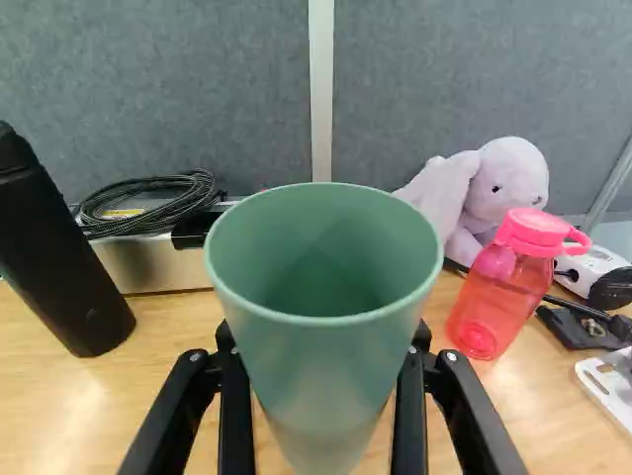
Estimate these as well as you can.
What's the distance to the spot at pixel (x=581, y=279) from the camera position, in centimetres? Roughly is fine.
32 centimetres
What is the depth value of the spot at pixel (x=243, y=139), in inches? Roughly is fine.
19 inches
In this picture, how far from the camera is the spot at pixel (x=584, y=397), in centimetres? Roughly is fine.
22 centimetres
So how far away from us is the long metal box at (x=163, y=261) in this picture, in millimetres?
339 millimetres
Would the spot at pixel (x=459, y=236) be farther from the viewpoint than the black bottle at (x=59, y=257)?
Yes
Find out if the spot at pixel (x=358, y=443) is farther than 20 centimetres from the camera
No
